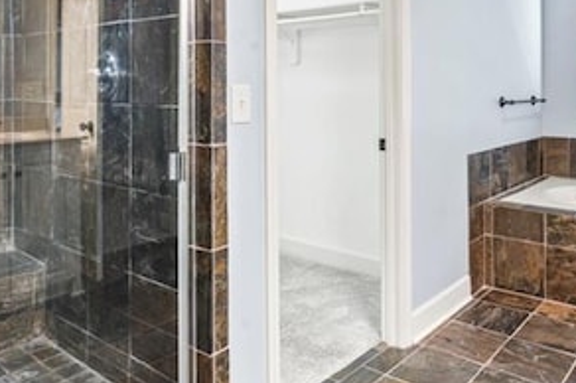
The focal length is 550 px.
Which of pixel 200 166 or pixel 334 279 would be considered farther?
pixel 334 279

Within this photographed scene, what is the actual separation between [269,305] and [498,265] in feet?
5.77

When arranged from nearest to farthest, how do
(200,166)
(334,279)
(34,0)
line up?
(200,166) < (34,0) < (334,279)

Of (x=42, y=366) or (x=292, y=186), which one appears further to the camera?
(x=292, y=186)

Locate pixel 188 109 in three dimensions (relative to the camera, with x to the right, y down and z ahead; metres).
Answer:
(-0.29, -0.26, 1.74)

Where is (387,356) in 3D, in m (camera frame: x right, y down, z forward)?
(0.47, 0.74, 2.52)

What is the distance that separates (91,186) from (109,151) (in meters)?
0.19

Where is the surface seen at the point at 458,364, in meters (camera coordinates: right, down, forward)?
(0.76, 0.75, 2.39)

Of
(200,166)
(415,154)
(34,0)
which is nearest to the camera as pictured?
(200,166)

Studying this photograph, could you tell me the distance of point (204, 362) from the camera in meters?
1.79

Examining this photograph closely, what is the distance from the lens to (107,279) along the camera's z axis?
2271mm

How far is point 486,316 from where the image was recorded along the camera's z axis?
2.81 metres

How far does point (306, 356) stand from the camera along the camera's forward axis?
2.60m

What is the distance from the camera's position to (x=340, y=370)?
244 centimetres

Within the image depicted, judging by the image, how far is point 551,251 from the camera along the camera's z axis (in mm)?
2897

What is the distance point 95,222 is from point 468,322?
1.82 metres

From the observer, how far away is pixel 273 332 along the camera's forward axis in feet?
6.37

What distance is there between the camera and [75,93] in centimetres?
224

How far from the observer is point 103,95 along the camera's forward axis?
7.02 feet

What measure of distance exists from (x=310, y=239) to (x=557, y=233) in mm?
1694

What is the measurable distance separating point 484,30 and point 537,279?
146 cm

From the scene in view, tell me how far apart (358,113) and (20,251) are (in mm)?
2052

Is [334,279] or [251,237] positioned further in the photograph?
[334,279]
